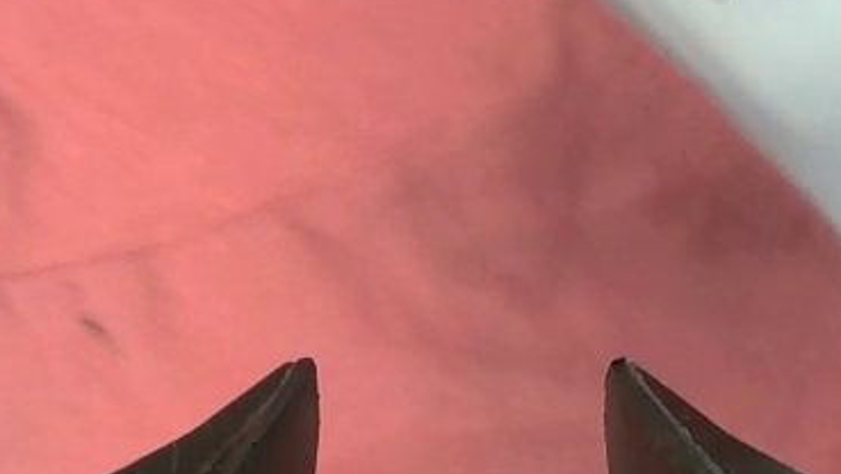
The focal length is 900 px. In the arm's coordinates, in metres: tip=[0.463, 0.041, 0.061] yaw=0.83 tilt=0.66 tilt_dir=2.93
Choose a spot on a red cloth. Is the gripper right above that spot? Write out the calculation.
Red cloth: pixel (233, 78)
Spot straight below the gripper: (544, 291)
Gap right in the image ≈ -0.074 m
Gap up in the image ≈ 0.042 m
Image right, in the arm's axes = (cos(yaw), sin(yaw)) = (cos(0.83), sin(0.83)) = (0.675, 0.738)
Image up, in the arm's axes = (-sin(yaw), cos(yaw)) = (-0.738, 0.675)
Move = gap right * image right + gap up * image up = -0.074 * (0.675, 0.738) + 0.042 * (-0.738, 0.675) = (-0.081, -0.026) m
Target = tip + move = (0.463, 0.041) + (-0.081, -0.026) = (0.382, 0.015) m
Length of the move = sqrt((-0.081)^2 + (-0.026)^2) = 0.085 m
Lined up (within 0.02 m)? 0.085 >= 0.02, so no
